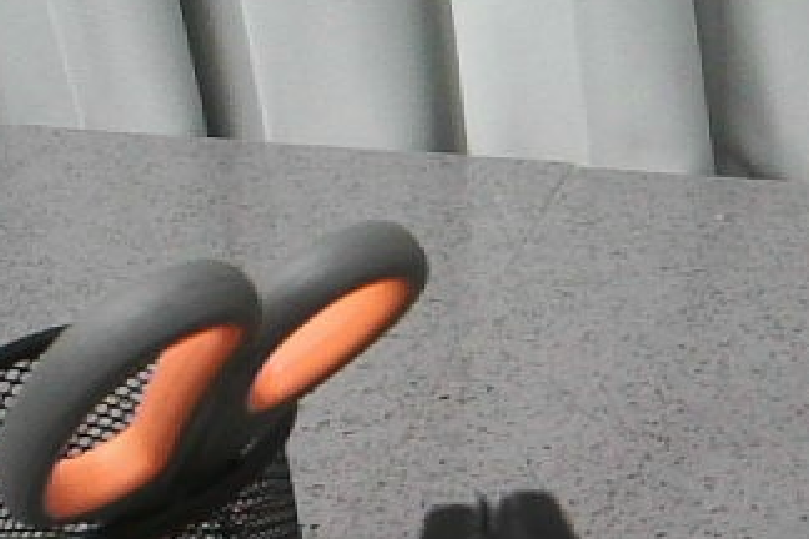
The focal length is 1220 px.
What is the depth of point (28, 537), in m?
0.23
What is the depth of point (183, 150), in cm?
65.8
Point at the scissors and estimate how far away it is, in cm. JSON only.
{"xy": [233, 353], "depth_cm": 19.7}
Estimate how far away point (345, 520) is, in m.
0.38
